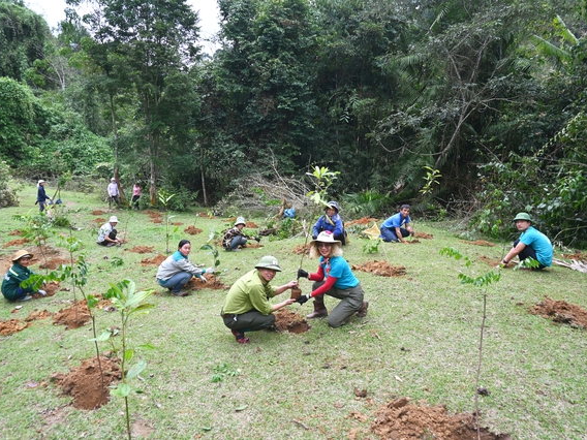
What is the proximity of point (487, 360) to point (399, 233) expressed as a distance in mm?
5069

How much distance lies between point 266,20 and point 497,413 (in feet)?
54.1

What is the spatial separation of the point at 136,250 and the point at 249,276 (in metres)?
5.54

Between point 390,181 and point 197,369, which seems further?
point 390,181

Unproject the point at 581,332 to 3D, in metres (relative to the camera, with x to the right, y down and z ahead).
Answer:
(3.20, 1.25, 4.02)

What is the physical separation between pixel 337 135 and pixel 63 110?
2238 centimetres

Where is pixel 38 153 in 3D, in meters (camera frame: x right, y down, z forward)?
(-16.77, -4.39, 22.64)

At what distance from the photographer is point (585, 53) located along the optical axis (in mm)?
8309

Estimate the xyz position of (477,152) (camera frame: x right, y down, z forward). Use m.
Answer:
(6.50, -2.39, 12.62)

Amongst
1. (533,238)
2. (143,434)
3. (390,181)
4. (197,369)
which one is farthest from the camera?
(390,181)

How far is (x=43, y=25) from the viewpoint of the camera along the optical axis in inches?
1132

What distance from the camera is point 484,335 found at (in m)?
3.90

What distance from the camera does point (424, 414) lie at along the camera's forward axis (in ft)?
8.84

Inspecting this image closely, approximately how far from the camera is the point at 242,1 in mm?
15921

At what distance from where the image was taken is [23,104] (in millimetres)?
22399

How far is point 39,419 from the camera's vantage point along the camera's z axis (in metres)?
2.86

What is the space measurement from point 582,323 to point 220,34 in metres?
17.1

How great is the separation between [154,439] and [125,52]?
49.4ft

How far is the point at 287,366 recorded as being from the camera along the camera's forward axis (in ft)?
11.5

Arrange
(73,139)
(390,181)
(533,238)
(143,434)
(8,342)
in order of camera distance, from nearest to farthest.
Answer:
(143,434)
(8,342)
(533,238)
(390,181)
(73,139)

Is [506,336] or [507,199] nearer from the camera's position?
[506,336]

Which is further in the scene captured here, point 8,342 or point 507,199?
point 507,199

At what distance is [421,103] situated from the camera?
13.9m
